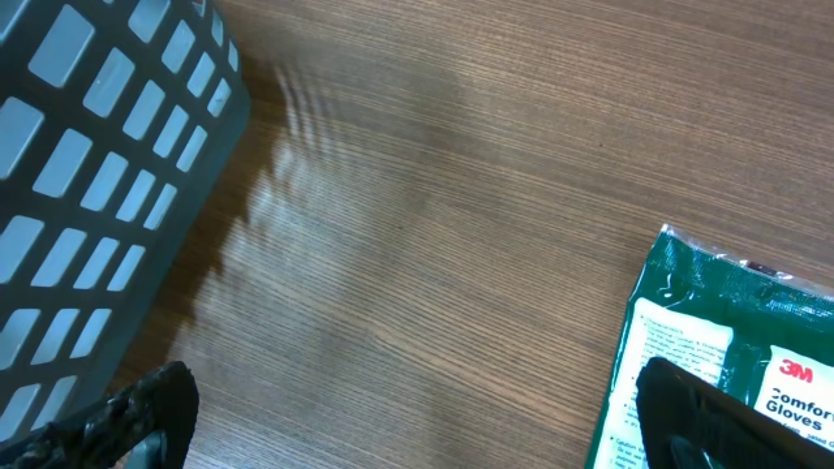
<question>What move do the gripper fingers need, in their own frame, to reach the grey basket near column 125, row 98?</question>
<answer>left 12.6 cm, up 4.6 cm, forward 11.8 cm</answer>
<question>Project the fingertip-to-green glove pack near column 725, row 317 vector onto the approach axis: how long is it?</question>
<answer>12.1 cm</answer>
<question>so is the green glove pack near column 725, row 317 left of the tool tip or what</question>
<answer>no</answer>
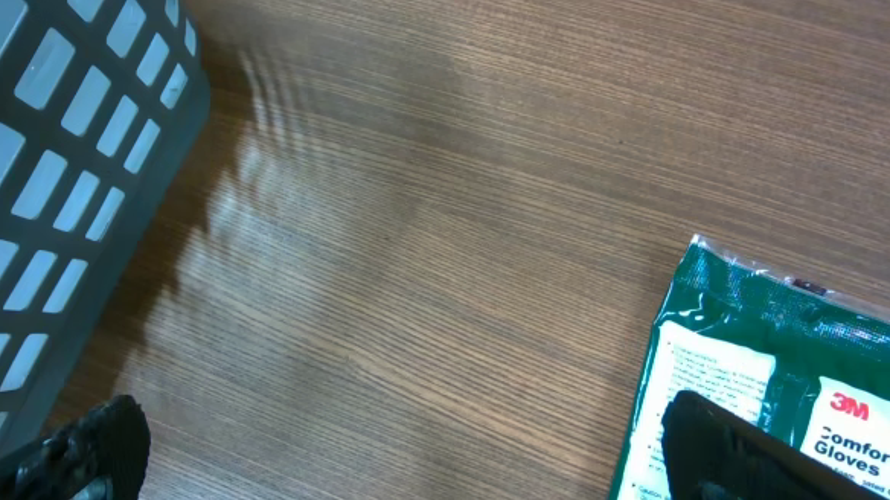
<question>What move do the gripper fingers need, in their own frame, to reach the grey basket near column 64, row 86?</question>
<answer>left 12.6 cm, up 4.6 cm, forward 11.8 cm</answer>
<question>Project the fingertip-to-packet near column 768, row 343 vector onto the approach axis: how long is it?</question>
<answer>12.0 cm</answer>
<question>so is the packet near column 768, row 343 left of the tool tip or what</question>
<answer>no</answer>
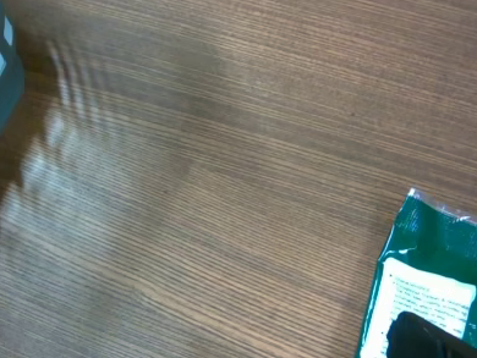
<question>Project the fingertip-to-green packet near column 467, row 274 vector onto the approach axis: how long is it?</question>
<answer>12.1 cm</answer>
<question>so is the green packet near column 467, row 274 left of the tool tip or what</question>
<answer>no</answer>
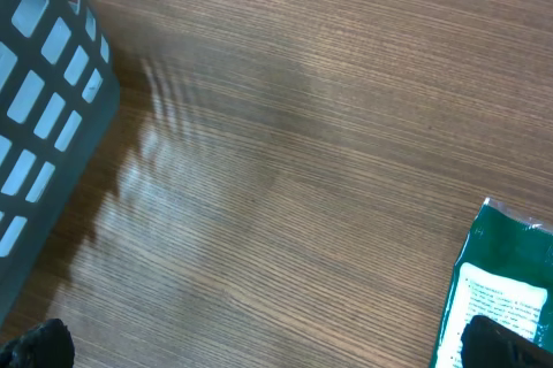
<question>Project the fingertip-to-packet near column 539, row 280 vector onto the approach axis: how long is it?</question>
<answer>12.0 cm</answer>
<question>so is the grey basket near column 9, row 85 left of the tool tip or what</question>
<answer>yes</answer>
